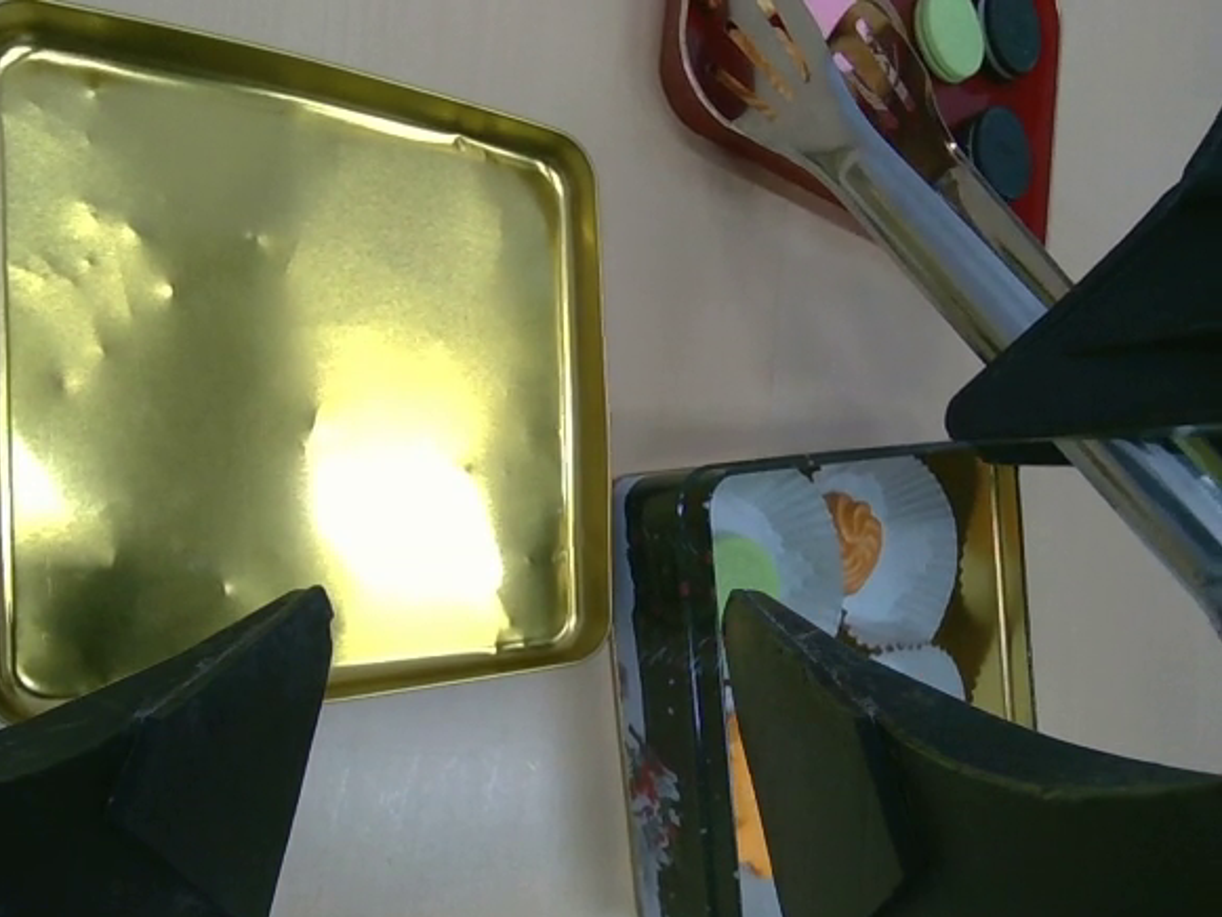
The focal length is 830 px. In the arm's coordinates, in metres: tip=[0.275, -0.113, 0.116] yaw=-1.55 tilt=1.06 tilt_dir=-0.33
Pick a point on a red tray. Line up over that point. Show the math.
Red tray: pixel (1037, 106)
Going straight down, the gripper lands at: (351, 595)
Offset right in the picture ≈ 0.338 m
Offset up in the picture ≈ 0.239 m
Picture right, in the arm's axes = (cos(yaw), sin(yaw)) = (cos(-1.55), sin(-1.55)) = (0.021, -1.000)
Picture up, in the arm's axes = (-sin(yaw), cos(yaw)) = (1.000, 0.021)
Move = offset right · picture right + offset up · picture up = 0.338 · (0.021, -1.000) + 0.239 · (1.000, 0.021) = (0.246, -0.333) m
Goal = tip + move = (0.275, -0.113) + (0.246, -0.333) = (0.521, -0.446) m
Length of the move = √(0.246² + (-0.333)²) = 0.414 m
Already lined up (within 0.02 m)? 0.414 ≥ 0.02, so no
